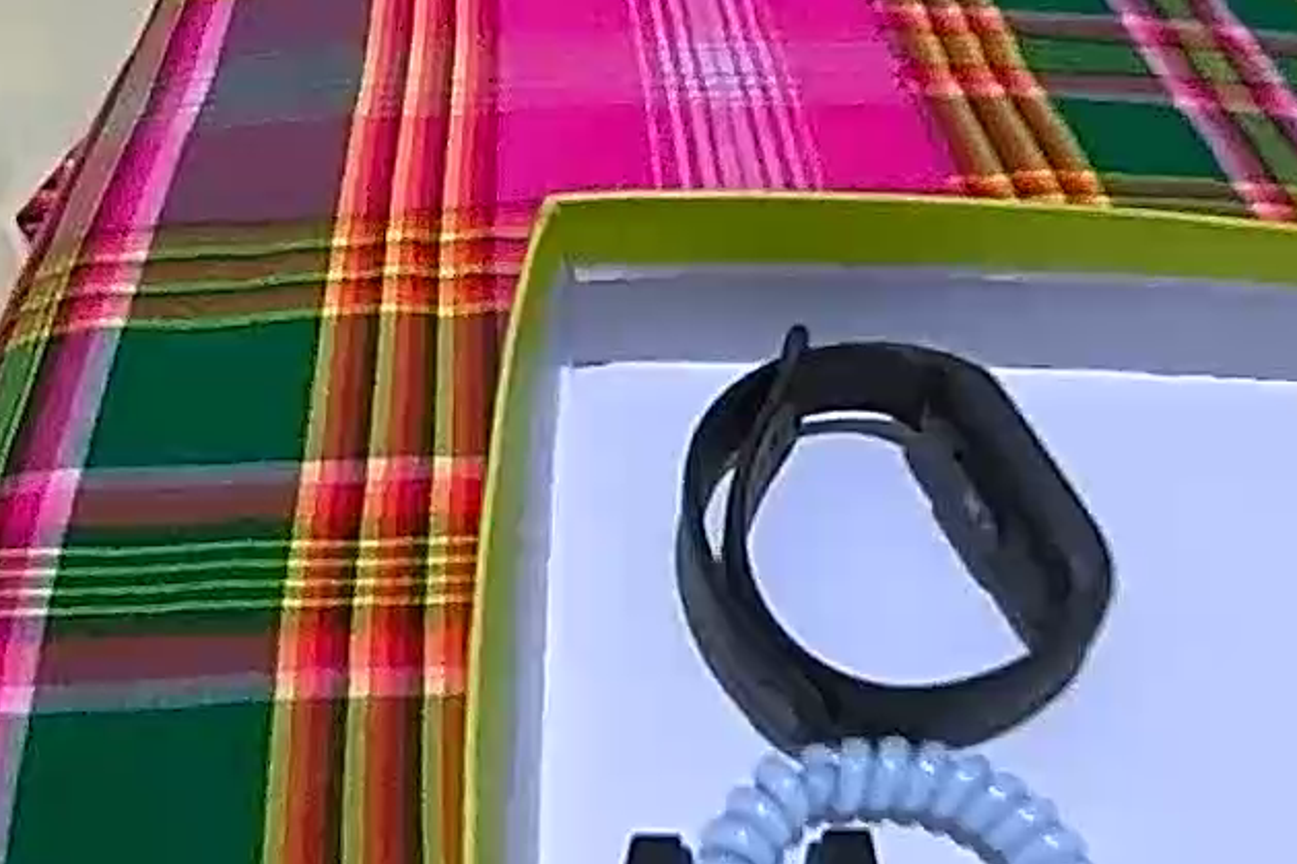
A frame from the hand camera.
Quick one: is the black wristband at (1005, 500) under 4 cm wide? No.
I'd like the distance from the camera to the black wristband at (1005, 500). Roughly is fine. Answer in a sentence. Along the camera's viewing axis, the black wristband at (1005, 500) is 18 cm out.
